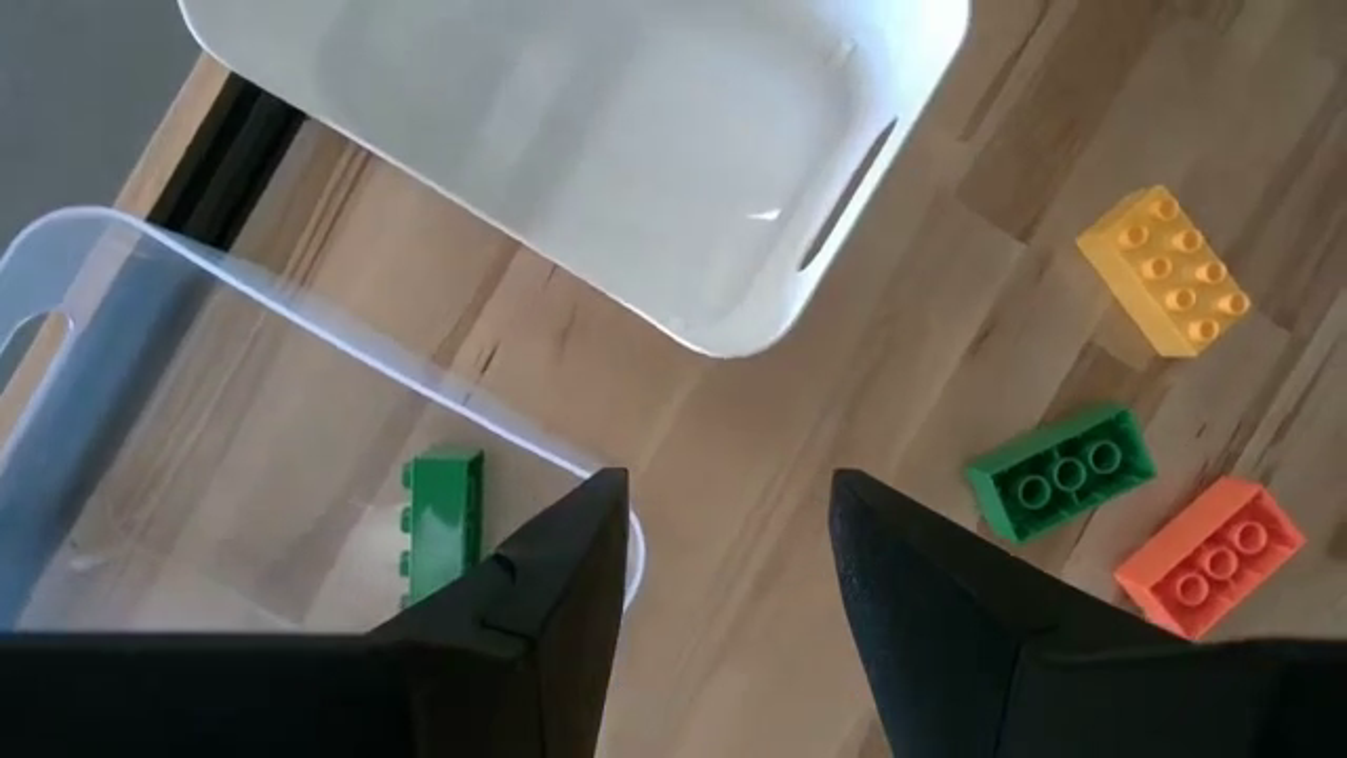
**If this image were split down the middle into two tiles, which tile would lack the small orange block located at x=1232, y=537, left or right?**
Left.

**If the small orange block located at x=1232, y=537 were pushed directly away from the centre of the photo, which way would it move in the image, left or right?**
Right.

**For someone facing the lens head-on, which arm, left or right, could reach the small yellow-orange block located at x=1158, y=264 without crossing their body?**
Left.

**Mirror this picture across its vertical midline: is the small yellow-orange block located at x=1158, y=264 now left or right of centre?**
Left.

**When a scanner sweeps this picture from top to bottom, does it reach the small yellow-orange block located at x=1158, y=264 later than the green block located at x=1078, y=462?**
No.

